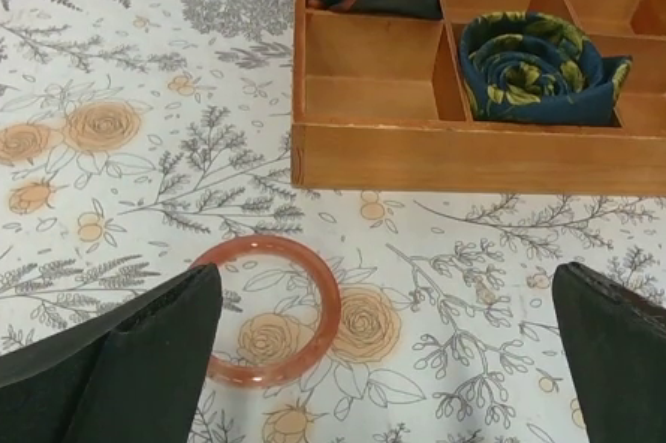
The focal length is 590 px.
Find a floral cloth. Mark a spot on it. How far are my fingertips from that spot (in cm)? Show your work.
Where the fingertips would meet: pixel (388, 277), depth: about 14.9 cm
Floral cloth: pixel (533, 69), depth: about 33.6 cm
Ahead = object depth - fingertip depth = 33.6 - 14.9 = 18.7 cm
Right of the fingertips: about 8.2 cm
Down from the fingertips: about -9.6 cm
Total distance = sqrt(ahead^2 + right^2 + down^2) = sqrt(18.7^2 + 8.2^2 + (-9.6)^2) = 22.6 cm
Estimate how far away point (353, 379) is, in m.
0.255
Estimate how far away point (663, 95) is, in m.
0.397
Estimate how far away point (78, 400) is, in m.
0.083
